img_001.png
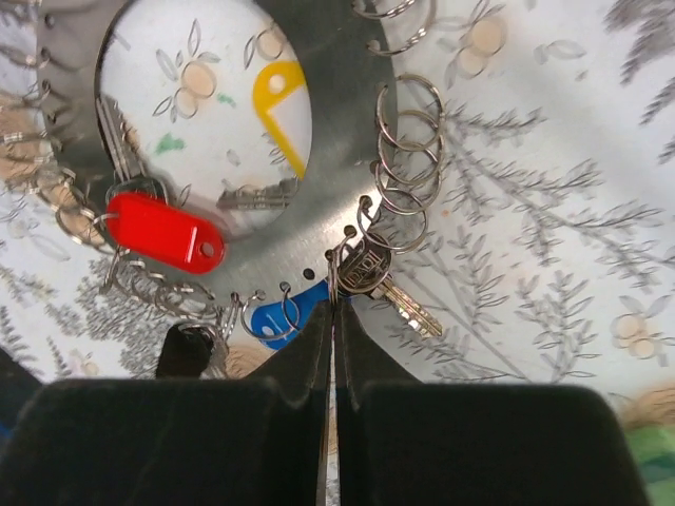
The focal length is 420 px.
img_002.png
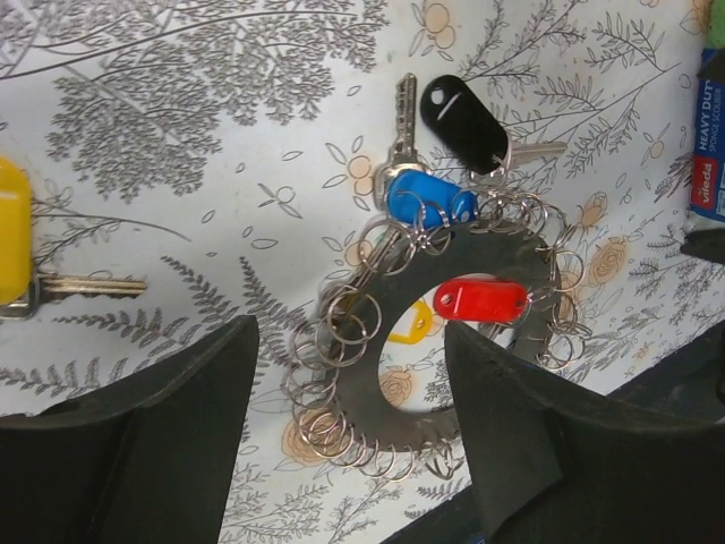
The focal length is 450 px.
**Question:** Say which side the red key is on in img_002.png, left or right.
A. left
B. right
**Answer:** B.

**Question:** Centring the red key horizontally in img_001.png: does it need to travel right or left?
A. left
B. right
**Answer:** B.

